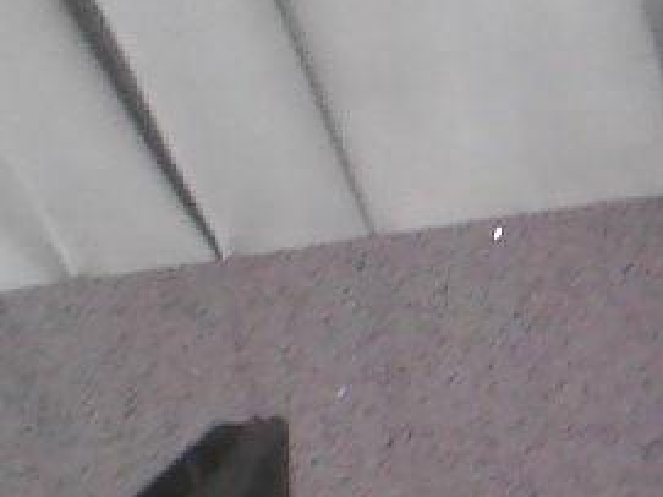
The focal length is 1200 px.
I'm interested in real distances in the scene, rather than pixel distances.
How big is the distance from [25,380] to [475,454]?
25.9 cm

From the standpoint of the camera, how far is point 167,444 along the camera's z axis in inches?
24.43

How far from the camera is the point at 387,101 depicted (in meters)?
0.659

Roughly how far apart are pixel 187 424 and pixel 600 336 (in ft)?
0.701

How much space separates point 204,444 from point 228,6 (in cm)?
50.4

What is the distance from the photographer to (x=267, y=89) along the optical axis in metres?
0.631

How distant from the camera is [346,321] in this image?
65.5cm

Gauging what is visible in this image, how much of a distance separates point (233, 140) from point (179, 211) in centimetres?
6.6

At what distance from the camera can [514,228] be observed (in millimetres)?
681

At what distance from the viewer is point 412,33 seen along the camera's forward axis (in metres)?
0.627

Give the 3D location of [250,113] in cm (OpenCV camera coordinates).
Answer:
(-4.2, -7.1, 64.2)

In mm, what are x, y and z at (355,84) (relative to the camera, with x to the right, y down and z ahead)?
(13, -89, 654)

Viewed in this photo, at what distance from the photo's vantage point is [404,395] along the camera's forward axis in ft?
1.984

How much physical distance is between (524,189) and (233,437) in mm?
582

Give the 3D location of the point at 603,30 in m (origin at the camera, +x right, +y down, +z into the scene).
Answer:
(0.140, -0.113, 0.608)

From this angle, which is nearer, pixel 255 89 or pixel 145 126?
pixel 255 89

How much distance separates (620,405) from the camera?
22.20 inches

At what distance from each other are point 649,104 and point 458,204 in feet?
0.415

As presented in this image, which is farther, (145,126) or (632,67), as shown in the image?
(145,126)

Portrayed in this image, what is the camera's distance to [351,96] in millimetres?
660

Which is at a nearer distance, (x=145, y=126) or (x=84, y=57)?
(x=84, y=57)
